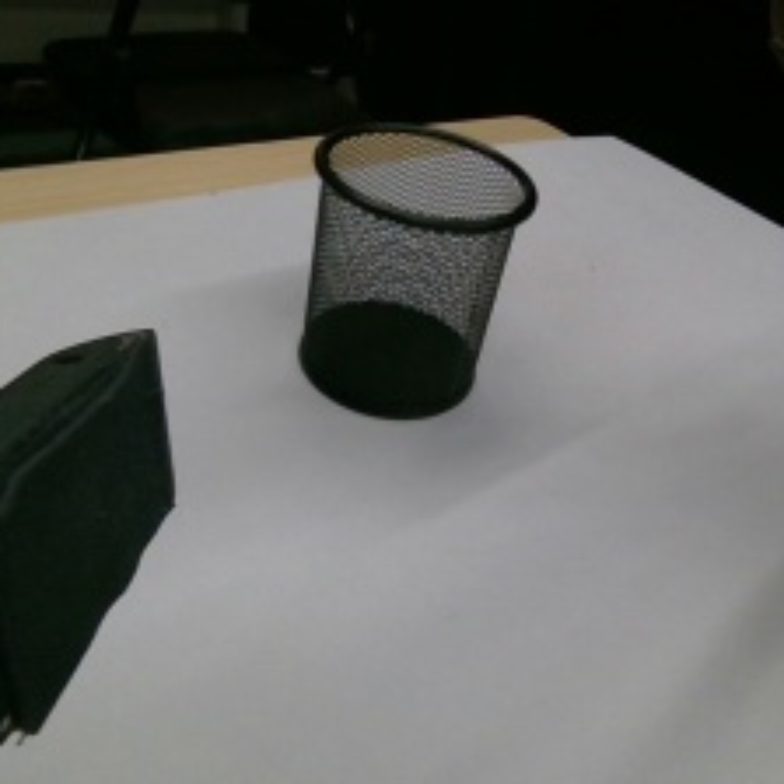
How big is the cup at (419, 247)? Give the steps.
Actual size ~ 12.9 cm
Opposite edges: (407, 419), (428, 130)
Size in the image = sqrt((428 - 407)**2 + (419 - 130)**2) = 290 px
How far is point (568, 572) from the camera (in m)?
0.286
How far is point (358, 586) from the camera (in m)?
0.261
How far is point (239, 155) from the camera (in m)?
0.548
